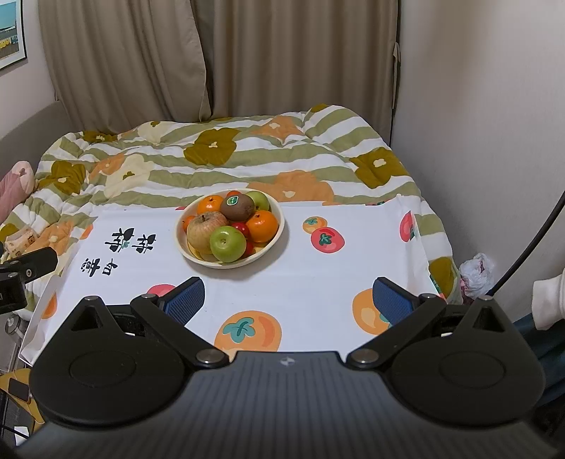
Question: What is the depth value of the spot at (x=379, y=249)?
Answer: I'd say 0.439 m.

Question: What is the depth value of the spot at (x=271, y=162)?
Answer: I'd say 0.960 m.

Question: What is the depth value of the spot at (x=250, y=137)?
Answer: I'd say 1.041 m.

